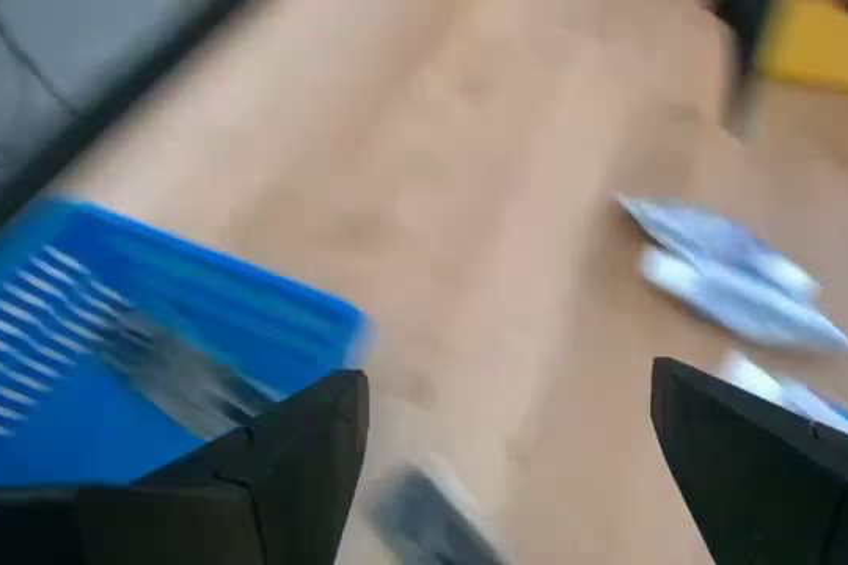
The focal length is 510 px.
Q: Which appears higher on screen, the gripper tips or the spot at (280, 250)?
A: The spot at (280, 250) is higher in the camera image.
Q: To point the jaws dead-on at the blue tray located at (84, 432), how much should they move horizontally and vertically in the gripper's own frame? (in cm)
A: The in-plane displacement from the gripper axis to the blue tray located at (84, 432) amounts to 17.7 centimetres to the left and 8.0 centimetres down.
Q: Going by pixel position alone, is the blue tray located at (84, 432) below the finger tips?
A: Yes.
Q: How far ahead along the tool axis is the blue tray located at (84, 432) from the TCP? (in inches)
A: Close to 3.6 inches.
